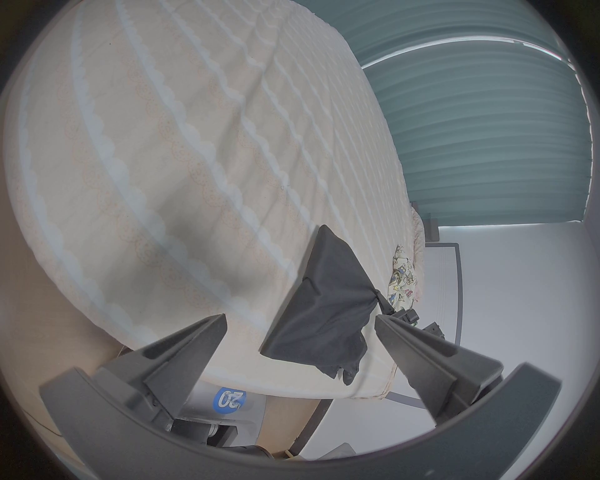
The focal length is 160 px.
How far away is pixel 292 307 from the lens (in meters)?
0.193

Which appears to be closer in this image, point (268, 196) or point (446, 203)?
point (268, 196)

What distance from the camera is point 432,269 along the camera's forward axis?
1.265 metres

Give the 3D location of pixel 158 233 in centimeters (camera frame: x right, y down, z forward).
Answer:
(-11.3, -0.5, 10.5)

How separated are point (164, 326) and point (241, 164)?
0.173 metres

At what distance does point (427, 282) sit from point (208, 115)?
1.746 m

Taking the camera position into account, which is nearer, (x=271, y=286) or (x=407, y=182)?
(x=271, y=286)

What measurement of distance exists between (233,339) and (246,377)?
61mm

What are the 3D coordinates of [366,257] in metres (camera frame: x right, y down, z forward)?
(0.176, 0.044, 0.410)

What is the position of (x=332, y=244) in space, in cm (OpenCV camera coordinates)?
(4.9, 0.6, 24.3)

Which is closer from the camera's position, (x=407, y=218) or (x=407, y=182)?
(x=407, y=218)

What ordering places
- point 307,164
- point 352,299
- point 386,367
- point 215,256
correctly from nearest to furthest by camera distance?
point 215,256, point 307,164, point 352,299, point 386,367

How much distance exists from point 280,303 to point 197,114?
0.232 meters

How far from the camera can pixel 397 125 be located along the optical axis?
109.7 centimetres

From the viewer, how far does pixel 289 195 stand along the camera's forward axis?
0.697 feet

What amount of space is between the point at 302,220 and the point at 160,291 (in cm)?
18.5

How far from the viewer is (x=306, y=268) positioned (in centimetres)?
21.7

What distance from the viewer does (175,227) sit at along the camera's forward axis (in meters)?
0.115

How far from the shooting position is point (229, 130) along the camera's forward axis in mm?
148

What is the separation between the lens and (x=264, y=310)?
17.6 cm

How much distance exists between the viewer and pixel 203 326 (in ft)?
0.229

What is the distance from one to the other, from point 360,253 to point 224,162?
1.133 ft

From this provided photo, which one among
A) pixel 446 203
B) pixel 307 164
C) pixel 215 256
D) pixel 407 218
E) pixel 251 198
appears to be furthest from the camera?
pixel 446 203
